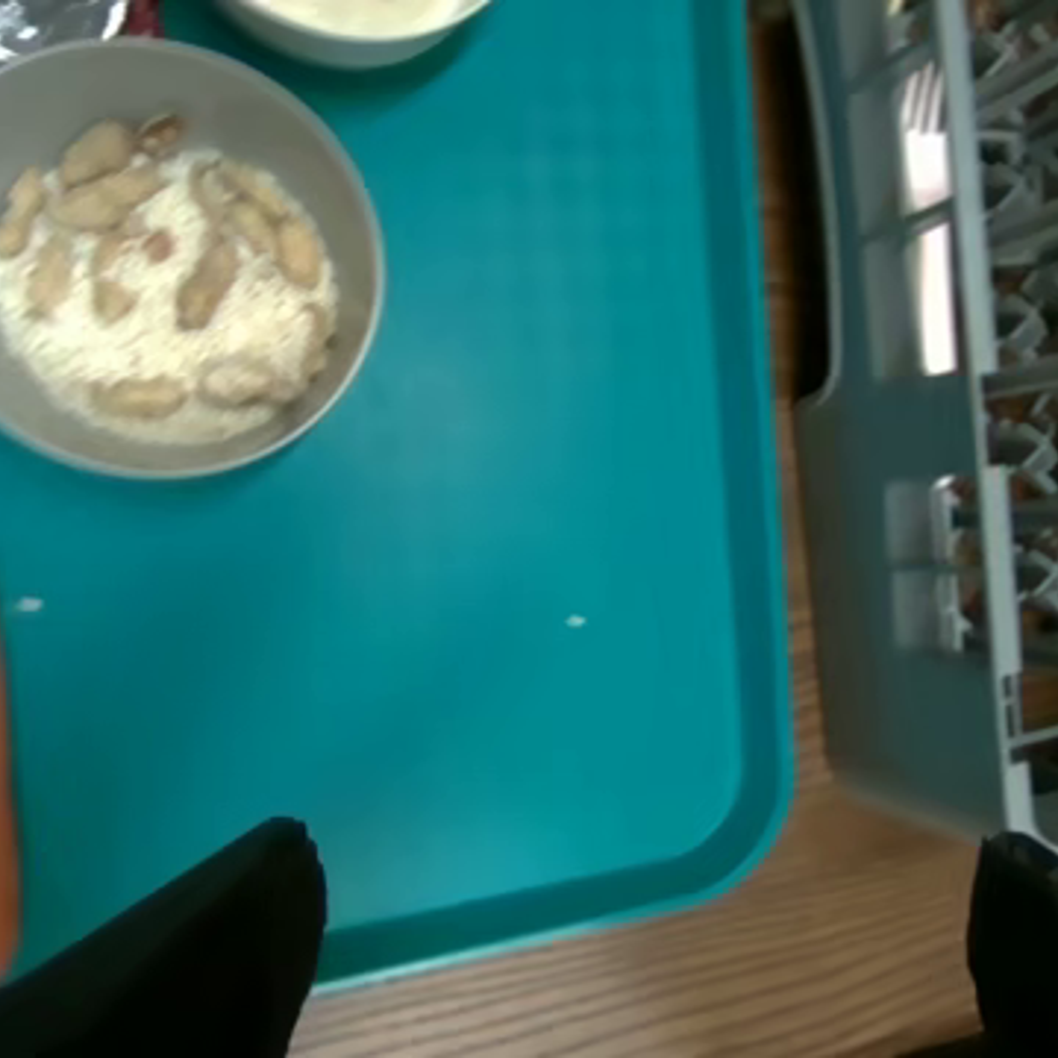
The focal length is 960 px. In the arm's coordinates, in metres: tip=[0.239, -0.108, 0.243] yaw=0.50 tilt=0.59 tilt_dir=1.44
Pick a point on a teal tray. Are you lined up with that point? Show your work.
Teal tray: at (415, 636)
Going straight down, the gripper lands at: (377, 635)
Gap right in the image ≈ 0.013 m
Gap up in the image ≈ 0.000 m
Image right, in the arm's axes = (cos(yaw), sin(yaw)) = (cos(0.50), sin(0.50)) = (0.878, 0.479)
Image up, in the arm's axes = (-sin(yaw), cos(yaw)) = (-0.479, 0.878)
Move = gap right * image right + gap up * image up = 0.013 * (0.878, 0.479) + 0.000 * (-0.479, 0.878) = (0.011, 0.006) m
Goal = tip + move = (0.239, -0.108) + (0.011, 0.006) = (0.250, -0.102) m
Distance to move = sqrt(0.011^2 + 0.006^2) = 0.013 m
Lined up (within 0.02 m)? 0.013 < 0.02, so yes
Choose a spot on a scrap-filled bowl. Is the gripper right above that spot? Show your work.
Scrap-filled bowl: at (74, 86)
Going straight down, the gripper lands at: (377, 635)
Gap right in the image ≈ -0.089 m
Gap up in the image ≈ 0.159 m
Image right, in the arm's axes = (cos(yaw), sin(yaw)) = (cos(0.50), sin(0.50)) = (0.878, 0.479)
Image up, in the arm's axes = (-sin(yaw), cos(yaw)) = (-0.479, 0.878)
Move = gap right * image right + gap up * image up = -0.089 * (0.878, 0.479) + 0.159 * (-0.479, 0.878) = (-0.154, 0.097) m
Goal = tip + move = (0.239, -0.108) + (-0.154, 0.097) = (0.085, -0.011) m
Distance to move = sqrt((-0.154)^2 + 0.097^2) = 0.182 m
Lined up (within 0.02 m)? 0.182 >= 0.02, so no
